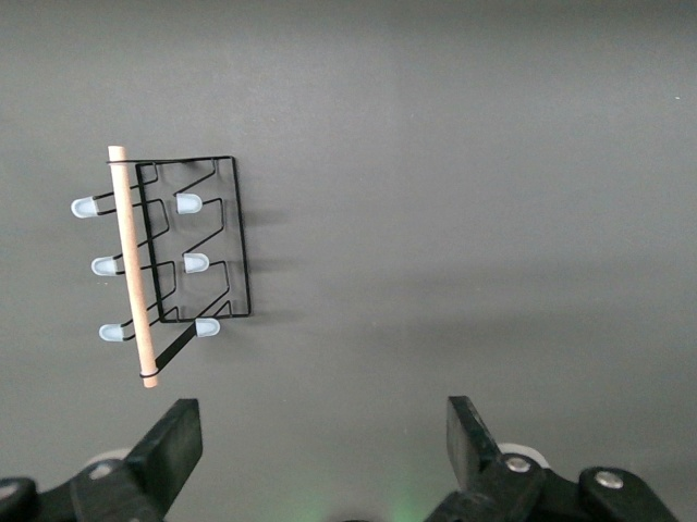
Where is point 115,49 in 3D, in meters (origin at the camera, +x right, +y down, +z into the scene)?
(-0.302, -0.278, 0.536)

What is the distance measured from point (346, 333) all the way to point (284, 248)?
15.3cm

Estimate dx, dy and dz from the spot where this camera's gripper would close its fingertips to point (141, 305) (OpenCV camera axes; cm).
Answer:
(-20.0, -2.3, 25.5)

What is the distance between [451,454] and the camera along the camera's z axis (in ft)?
0.472

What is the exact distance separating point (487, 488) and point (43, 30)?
69.9cm

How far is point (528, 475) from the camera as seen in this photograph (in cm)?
10.0

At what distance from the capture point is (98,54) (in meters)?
0.537

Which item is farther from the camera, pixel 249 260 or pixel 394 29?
pixel 249 260

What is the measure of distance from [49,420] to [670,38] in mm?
1031

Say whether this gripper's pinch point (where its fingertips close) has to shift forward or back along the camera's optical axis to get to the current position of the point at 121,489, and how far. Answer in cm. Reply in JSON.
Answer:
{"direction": "back", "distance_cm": 6.6}

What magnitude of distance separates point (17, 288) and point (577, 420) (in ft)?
2.828

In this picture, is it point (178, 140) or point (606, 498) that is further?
point (178, 140)

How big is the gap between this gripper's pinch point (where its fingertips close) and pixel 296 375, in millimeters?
488

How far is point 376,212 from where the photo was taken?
1.910ft

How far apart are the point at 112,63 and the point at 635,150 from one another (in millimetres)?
700

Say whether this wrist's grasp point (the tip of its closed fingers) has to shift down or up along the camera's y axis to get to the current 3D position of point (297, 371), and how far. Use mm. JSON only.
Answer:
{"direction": "down", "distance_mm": 97}

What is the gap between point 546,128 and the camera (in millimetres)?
558

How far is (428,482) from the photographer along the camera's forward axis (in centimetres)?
67.6

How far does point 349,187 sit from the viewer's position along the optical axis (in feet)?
1.885

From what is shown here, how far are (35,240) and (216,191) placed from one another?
0.885 ft

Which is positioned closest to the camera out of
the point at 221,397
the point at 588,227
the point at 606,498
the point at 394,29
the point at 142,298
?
the point at 606,498

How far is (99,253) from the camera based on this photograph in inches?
23.40

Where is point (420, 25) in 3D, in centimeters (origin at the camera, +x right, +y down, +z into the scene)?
(8.7, -30.5, 53.1)

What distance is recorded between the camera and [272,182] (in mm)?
573

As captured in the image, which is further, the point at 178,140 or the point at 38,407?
the point at 38,407

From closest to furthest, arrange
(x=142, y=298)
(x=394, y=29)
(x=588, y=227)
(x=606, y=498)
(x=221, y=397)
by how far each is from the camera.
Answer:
(x=606, y=498) < (x=142, y=298) < (x=394, y=29) < (x=588, y=227) < (x=221, y=397)

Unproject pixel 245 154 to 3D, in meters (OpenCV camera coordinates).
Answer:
(-0.142, -0.149, 0.565)
